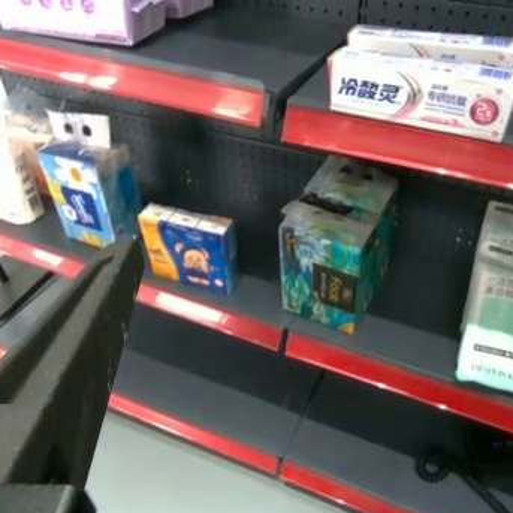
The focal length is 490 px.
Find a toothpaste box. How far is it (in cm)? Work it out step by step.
Position in the image: (453, 97)
Endpoints: (420, 127), (428, 59)
Size in pixels = √((428 − 420)² + (127 − 59)²) = 68 px
Actual size ≈ 6.5 cm
Distance from the camera = focal length × actual size ÷ size in pixels = 490 × 6.5 ÷ 68 = 46.8 cm
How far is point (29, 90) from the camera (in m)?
0.970
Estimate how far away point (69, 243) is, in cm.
96.2
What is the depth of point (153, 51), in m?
0.620
